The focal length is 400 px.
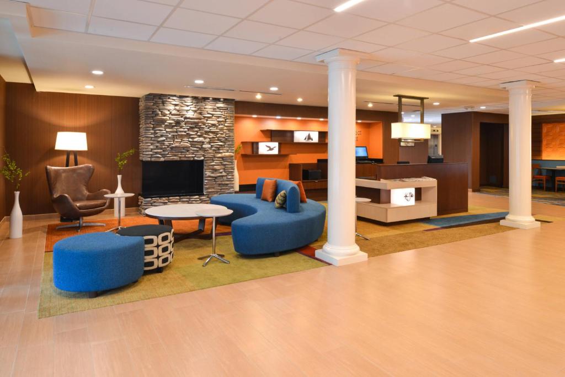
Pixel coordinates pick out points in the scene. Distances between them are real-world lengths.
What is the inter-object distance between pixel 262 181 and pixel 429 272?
380 centimetres

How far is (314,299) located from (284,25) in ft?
9.02

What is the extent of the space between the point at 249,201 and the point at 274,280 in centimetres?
281

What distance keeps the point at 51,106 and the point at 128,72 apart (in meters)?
3.09

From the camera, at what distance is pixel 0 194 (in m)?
7.01

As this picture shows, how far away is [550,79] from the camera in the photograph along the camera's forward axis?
23.0ft

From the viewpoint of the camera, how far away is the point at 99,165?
8.52 meters

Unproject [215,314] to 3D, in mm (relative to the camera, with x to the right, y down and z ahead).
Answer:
(-574, 1077, 3396)

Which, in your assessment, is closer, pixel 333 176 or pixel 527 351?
pixel 527 351

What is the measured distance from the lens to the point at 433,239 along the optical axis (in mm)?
6262

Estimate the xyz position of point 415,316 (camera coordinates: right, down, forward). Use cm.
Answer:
(113, 109, 338)

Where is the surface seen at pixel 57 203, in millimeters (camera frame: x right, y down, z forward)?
(-3795, 251, 6695)

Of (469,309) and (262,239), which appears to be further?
(262,239)

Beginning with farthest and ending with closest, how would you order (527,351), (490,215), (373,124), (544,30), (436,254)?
(373,124) > (490,215) > (436,254) > (544,30) > (527,351)

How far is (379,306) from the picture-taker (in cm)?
358

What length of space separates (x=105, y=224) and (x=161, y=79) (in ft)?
9.40

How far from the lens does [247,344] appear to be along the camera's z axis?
2865mm

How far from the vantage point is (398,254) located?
214 inches

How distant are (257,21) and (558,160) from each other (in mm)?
14298

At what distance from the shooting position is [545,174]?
1438 centimetres

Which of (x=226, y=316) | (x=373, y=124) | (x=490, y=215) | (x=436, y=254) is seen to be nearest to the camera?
(x=226, y=316)

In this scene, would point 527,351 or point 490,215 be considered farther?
point 490,215

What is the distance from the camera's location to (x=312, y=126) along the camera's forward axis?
11414 mm
